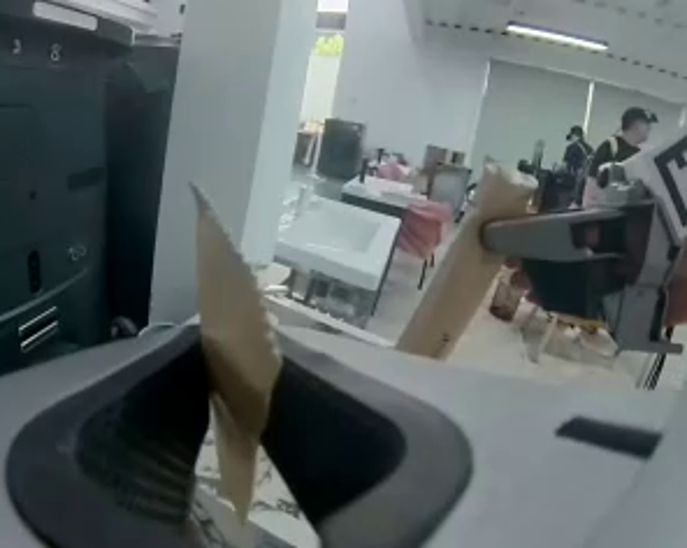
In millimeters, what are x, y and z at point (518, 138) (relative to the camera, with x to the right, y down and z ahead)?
(2985, -2020, 5542)

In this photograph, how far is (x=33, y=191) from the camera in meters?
0.431

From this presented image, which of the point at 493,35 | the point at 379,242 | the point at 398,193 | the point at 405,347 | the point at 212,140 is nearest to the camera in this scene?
the point at 405,347

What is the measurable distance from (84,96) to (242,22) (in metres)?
0.358

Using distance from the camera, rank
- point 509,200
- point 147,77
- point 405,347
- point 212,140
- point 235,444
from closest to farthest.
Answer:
point 235,444 → point 509,200 → point 405,347 → point 212,140 → point 147,77

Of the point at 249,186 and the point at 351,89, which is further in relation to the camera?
the point at 351,89

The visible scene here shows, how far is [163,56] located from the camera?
748mm

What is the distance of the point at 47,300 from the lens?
1.827 feet

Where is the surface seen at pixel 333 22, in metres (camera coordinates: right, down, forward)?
(0.059, -3.914, 4.684)

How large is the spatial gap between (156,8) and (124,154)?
675.6 cm

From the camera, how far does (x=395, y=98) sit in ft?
18.004

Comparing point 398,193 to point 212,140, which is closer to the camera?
point 212,140

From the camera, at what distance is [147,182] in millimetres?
898

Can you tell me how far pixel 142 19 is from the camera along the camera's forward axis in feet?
16.024

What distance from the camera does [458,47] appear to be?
512.4cm

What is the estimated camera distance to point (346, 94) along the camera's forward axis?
5384mm

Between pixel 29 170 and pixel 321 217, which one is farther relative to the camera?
pixel 321 217

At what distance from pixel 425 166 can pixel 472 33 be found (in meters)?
2.363

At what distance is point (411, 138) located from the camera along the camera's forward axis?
5771 millimetres

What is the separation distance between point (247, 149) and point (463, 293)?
1.704ft

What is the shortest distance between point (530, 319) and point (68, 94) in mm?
3307

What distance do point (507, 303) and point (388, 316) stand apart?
1.043 metres

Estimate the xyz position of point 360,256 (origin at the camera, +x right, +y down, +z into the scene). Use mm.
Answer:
(59, -57, 1217)
